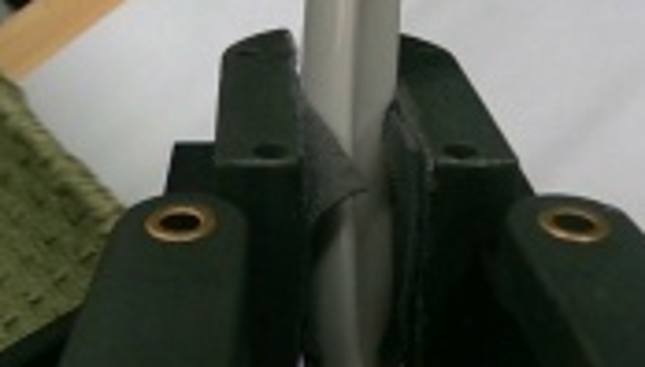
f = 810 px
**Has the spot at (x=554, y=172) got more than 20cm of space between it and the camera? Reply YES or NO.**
YES

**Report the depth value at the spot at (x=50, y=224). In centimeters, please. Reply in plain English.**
In camera coordinates, the spot at (x=50, y=224) has a depth of 33.5cm.

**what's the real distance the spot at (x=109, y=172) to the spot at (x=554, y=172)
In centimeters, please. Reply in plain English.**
The distance from the spot at (x=109, y=172) to the spot at (x=554, y=172) is 18.9cm.

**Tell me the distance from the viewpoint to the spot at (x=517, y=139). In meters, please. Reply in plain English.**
Along the camera's viewing axis, the spot at (x=517, y=139) is 0.305m out.

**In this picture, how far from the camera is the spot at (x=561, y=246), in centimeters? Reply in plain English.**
Along the camera's viewing axis, the spot at (x=561, y=246) is 7.6cm out.

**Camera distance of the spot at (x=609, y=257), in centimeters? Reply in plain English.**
The spot at (x=609, y=257) is at a depth of 7.5cm.

